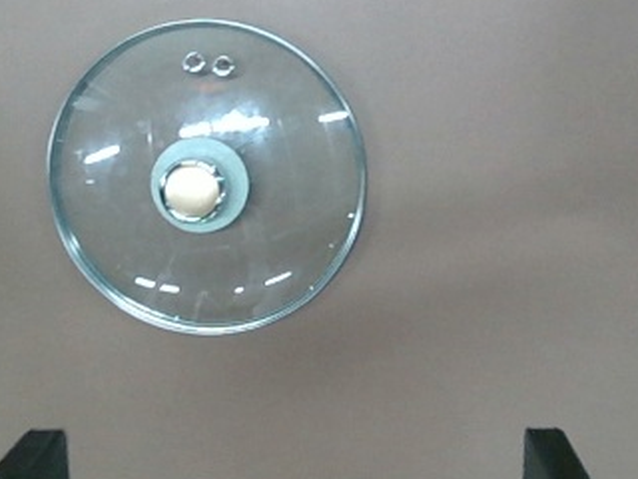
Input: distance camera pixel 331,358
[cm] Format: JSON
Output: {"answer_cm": 61.9}
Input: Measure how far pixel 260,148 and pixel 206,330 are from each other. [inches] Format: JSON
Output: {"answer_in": 5.8}
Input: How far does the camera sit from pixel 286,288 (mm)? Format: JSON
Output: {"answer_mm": 606}
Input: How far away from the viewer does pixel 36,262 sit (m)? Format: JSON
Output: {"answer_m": 0.607}
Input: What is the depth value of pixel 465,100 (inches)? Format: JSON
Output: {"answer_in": 22.4}
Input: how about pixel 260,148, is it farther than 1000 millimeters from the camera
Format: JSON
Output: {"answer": false}
